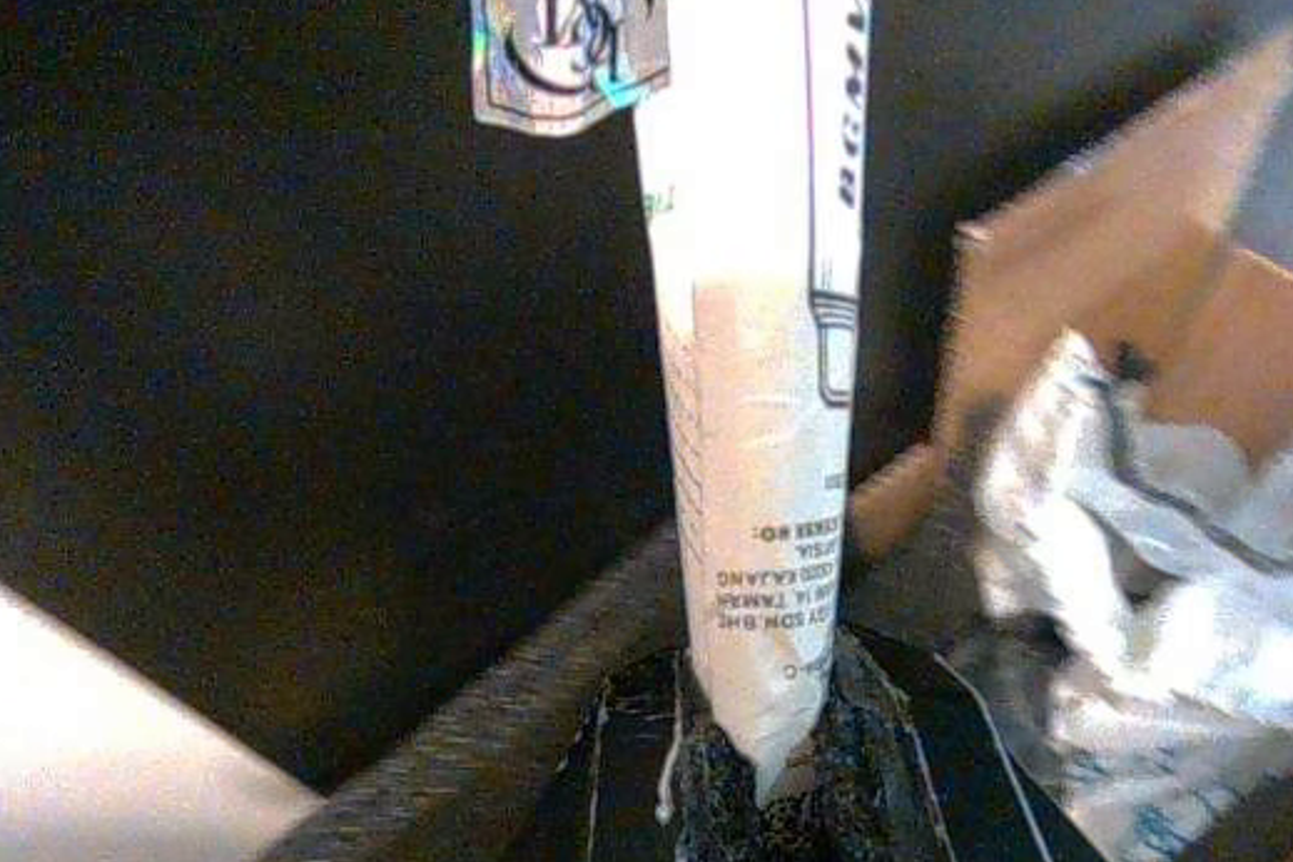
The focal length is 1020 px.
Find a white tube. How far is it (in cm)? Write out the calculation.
Location: (751, 143)
Opposite edges: (666, 379), (850, 387)
Span in the image = sqrt((850 - 666)^2 + (387 - 379)^2) = 184 px
True span: about 1.2 cm
Distance = focal length * true span / span in the image = 1020 * 1.2 / 184 = 6.7 cm
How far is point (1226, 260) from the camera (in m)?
0.424
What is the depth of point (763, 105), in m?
0.060
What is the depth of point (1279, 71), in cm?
38.4
